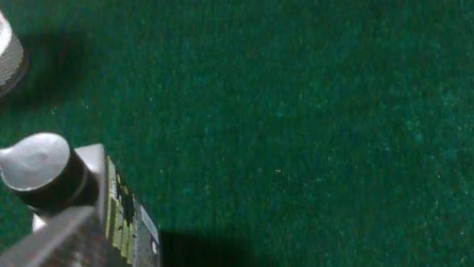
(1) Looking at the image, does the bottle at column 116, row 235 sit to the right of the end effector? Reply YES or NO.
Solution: NO.
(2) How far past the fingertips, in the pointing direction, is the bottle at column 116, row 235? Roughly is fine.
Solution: 0.18 m.
